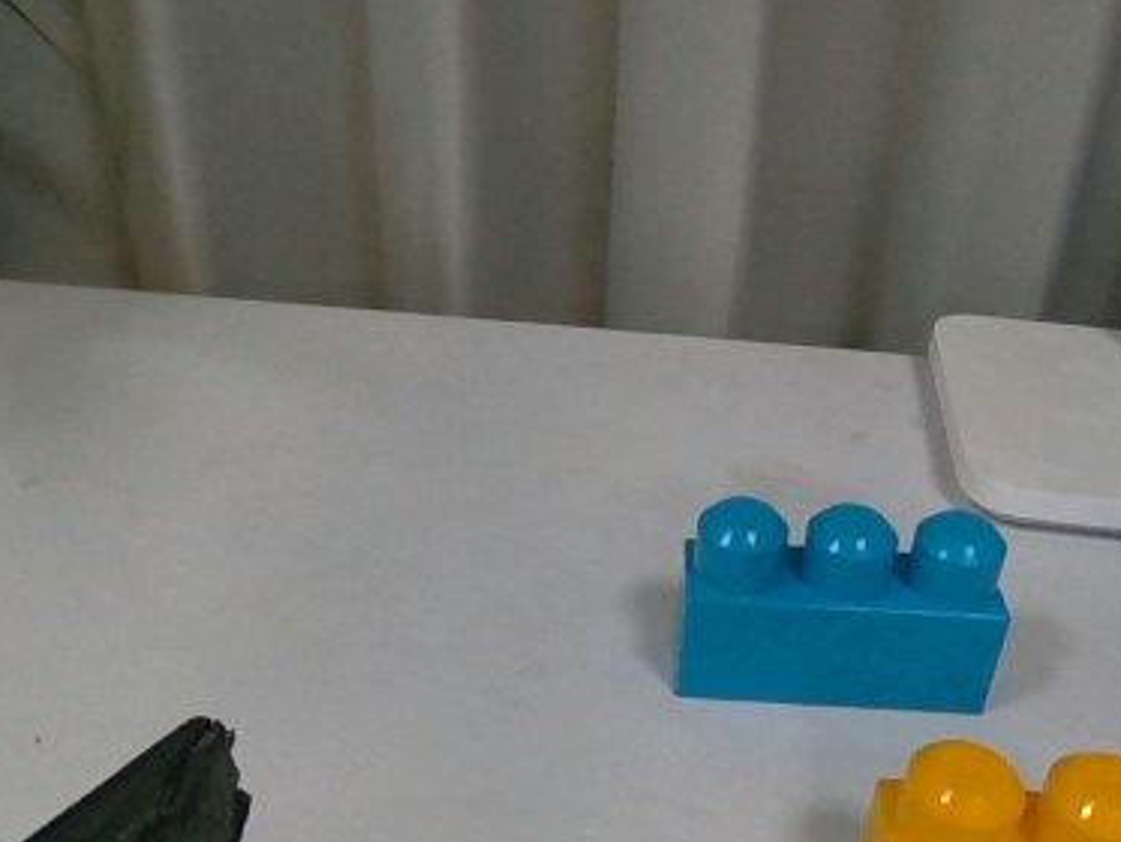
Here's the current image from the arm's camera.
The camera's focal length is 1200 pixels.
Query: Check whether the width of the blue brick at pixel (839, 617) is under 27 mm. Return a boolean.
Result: False
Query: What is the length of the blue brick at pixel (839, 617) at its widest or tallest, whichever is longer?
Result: I make the blue brick at pixel (839, 617) about 95 mm.
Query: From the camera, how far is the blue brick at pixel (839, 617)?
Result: I'd say 351 mm.
